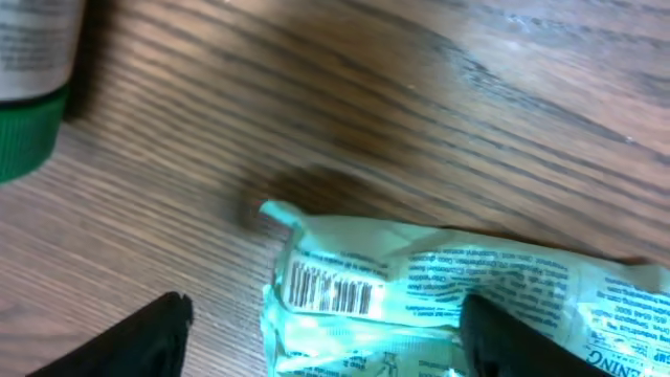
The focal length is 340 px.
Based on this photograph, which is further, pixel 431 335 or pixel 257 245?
pixel 257 245

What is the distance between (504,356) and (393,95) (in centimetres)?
7.0

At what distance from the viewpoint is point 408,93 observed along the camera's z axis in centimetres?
9.6

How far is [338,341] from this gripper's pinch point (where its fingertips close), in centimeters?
0.9

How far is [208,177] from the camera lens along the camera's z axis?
4.54 inches

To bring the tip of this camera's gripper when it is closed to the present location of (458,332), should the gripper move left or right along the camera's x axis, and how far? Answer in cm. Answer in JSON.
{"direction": "right", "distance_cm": 3.6}

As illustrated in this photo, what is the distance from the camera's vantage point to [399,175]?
0.103 meters

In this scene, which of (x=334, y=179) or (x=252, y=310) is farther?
(x=252, y=310)

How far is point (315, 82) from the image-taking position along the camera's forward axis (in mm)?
99

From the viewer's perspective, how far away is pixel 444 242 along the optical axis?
0.328ft

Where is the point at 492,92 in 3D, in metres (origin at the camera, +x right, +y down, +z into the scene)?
(0.044, -0.026, 0.092)

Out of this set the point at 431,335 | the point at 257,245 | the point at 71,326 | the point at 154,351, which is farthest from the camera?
the point at 71,326

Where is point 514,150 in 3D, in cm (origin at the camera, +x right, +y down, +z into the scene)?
(5.1, -1.0, 9.5)

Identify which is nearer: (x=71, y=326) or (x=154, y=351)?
(x=154, y=351)

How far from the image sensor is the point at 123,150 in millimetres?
118

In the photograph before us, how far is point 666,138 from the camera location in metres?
0.088

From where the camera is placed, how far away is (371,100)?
0.322ft

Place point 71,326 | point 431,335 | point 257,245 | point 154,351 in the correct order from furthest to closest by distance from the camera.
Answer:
1. point 71,326
2. point 257,245
3. point 431,335
4. point 154,351

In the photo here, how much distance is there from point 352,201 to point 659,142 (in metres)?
0.084

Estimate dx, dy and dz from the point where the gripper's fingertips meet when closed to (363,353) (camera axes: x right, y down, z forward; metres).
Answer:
(0.009, 0.013, 0.003)

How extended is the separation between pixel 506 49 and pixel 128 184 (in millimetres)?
129

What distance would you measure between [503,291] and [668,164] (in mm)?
55

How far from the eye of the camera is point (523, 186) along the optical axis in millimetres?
98

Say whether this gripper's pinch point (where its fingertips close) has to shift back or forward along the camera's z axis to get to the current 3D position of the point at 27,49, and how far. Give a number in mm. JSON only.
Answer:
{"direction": "back", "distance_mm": 17}

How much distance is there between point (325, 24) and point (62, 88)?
0.077 metres

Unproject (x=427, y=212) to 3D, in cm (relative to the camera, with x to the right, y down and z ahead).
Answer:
(3.0, 0.8, 10.5)

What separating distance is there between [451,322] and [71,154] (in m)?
0.140
